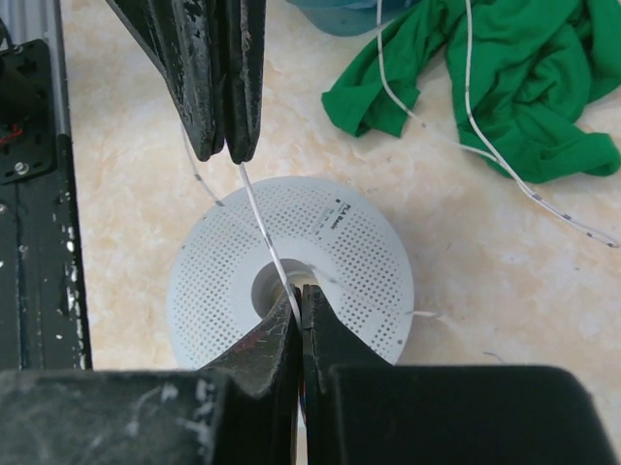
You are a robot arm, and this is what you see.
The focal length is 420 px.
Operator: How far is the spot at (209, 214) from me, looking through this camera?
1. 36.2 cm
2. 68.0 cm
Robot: 1
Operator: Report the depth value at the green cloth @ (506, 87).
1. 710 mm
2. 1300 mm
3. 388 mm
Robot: 3
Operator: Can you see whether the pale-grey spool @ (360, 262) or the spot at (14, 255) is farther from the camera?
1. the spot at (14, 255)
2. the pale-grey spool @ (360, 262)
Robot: 1
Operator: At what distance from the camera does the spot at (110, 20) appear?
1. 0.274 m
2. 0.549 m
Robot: 2
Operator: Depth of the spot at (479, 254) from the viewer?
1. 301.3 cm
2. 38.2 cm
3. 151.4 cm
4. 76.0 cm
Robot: 2
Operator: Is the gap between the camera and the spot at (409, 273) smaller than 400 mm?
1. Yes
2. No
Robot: 1
